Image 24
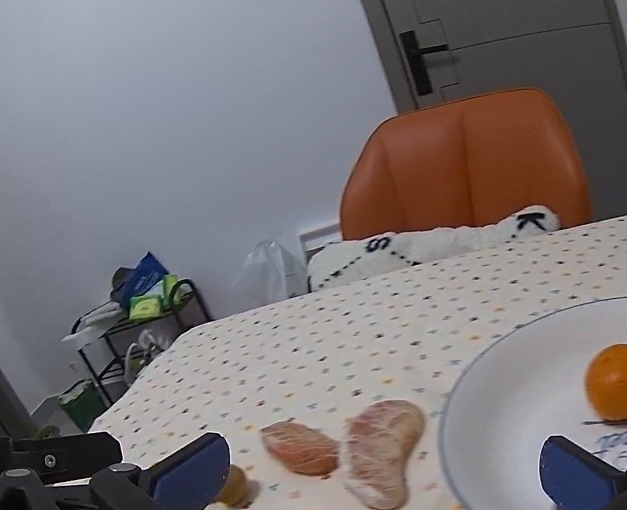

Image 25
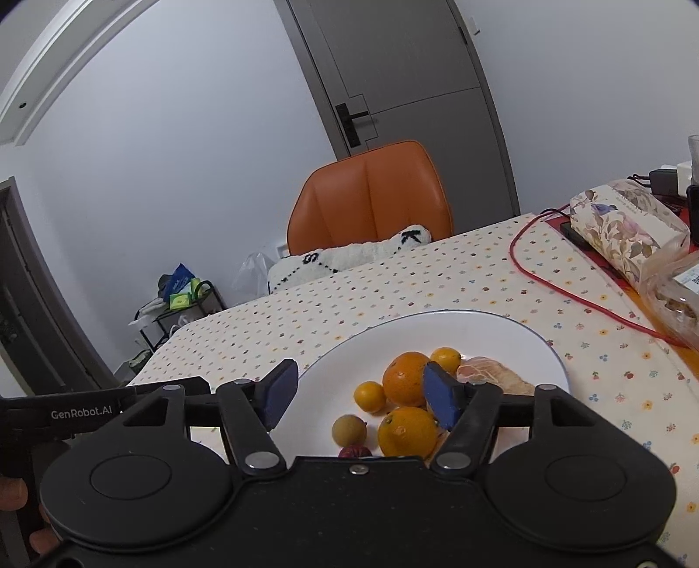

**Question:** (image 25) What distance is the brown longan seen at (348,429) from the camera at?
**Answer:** Around 0.21 m

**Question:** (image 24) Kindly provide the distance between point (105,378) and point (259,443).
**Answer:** Around 2.10 m

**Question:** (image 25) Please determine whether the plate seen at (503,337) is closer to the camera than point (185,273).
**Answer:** Yes

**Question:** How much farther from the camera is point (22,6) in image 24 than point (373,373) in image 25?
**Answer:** 1.48 m

